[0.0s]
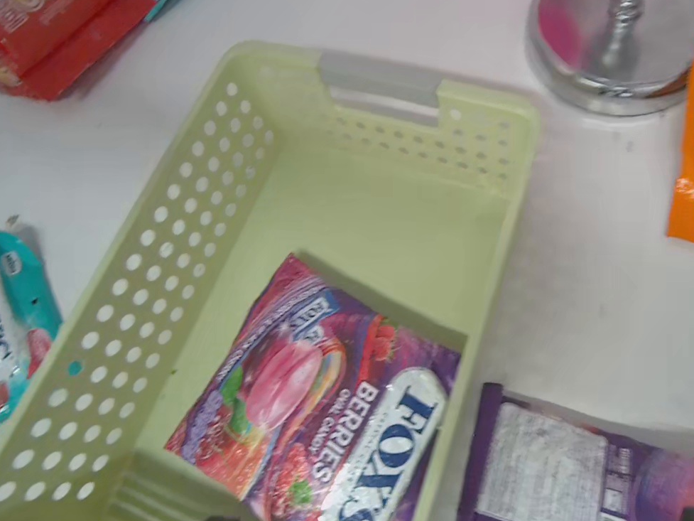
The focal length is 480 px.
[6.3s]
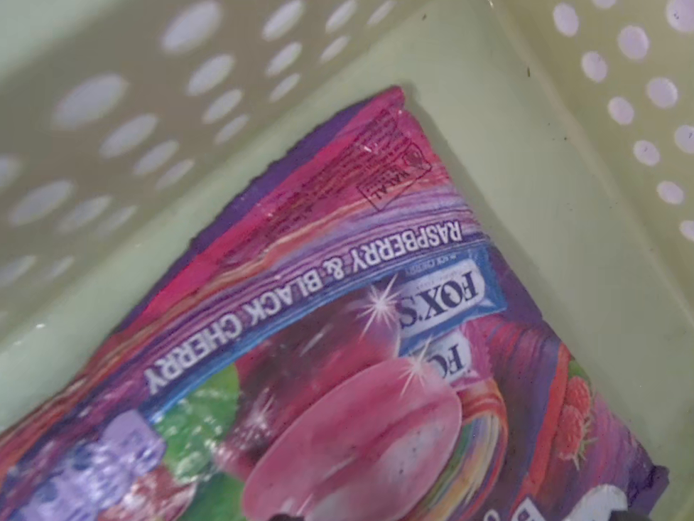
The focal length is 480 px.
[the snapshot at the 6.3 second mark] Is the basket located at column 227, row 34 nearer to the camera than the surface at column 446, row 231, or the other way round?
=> The basket located at column 227, row 34
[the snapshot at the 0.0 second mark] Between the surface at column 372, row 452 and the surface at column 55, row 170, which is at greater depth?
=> The surface at column 55, row 170
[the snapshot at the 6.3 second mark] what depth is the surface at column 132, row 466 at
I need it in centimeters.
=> Around 12.0 cm
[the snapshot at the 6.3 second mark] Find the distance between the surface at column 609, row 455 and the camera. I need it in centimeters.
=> Around 13.3 cm
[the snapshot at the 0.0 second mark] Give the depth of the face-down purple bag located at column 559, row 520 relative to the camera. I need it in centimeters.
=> Around 23.4 cm
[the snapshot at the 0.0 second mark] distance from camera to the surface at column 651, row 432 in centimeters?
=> Around 25.3 cm
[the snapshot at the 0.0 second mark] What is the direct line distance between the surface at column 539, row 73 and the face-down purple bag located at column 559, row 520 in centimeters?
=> Around 29.5 cm
